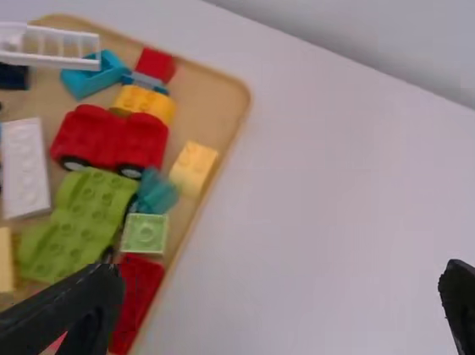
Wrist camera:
### Tell me how much farther the gripper must advance to line up with the block tray at (222, 92). (in centimeters) Roughly is fine.
31

### What lateral offset do the fingertips have to make up to be aligned with the block tray at (222, 92)? (in centimeters) Roughly is fine. Count right as positive.
-7

